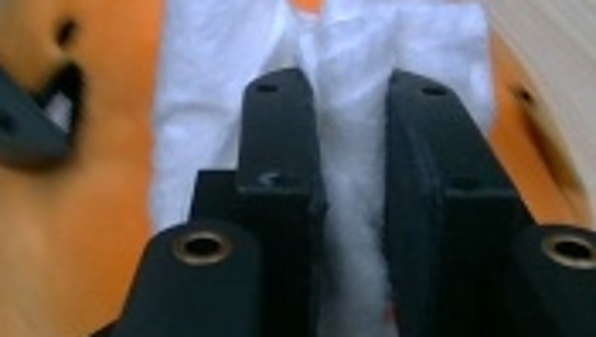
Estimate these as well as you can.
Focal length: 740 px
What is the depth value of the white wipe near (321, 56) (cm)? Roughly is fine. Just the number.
10
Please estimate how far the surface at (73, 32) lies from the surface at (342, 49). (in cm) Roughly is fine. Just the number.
5
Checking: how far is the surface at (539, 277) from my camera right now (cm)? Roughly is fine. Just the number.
7
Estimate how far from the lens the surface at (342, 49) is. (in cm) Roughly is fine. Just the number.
10
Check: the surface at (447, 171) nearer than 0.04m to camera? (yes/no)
No.
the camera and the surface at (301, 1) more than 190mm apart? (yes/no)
No.
